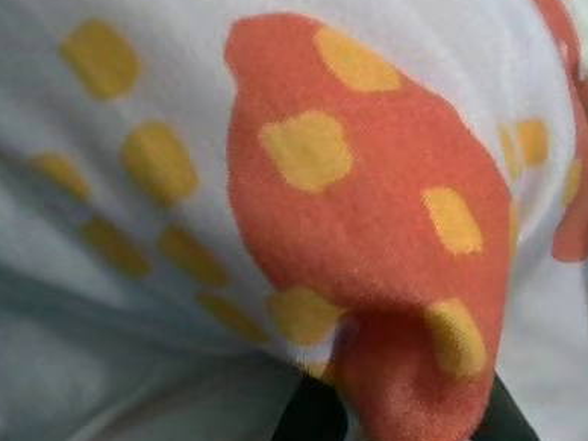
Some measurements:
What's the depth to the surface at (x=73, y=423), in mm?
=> The camera is 110mm from the surface at (x=73, y=423).
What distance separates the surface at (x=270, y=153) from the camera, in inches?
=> Somewhere near 2.3in.
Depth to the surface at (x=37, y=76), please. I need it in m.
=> That's 0.065m.
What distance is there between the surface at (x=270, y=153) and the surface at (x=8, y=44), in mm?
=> Roughly 30mm.
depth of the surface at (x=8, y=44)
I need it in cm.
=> Roughly 6.5cm from the viewpoint.
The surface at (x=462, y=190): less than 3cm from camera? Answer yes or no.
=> No
